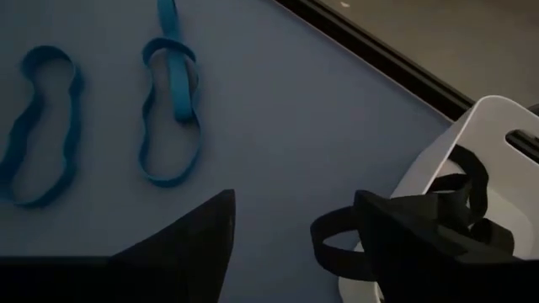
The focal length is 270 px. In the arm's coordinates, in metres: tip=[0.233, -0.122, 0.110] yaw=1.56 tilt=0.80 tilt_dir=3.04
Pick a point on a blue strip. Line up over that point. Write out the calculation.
Blue strip: pixel (44, 54)
Where the gripper would land: (269, 239)
Error right in the image ~ -0.217 m
Error up in the image ~ 0.164 m
Image right, in the arm's axes = (cos(yaw), sin(yaw)) = (cos(1.56), sin(1.56)) = (0.011, 1.000)
Image up, in the arm's axes = (-sin(yaw), cos(yaw)) = (-1.000, 0.011)
Move = error right * image right + error up * image up = -0.217 * (0.011, 1.000) + 0.164 * (-1.000, 0.011) = (-0.166, -0.215) m
Target = tip + move = (0.233, -0.122) + (-0.166, -0.215) = (0.067, -0.337) m
Length of the move = sqrt((-0.166)**2 + (-0.215)**2) = 0.272 m
Lined up to begin with (within 0.02 m)? 0.272 >= 0.02, so no
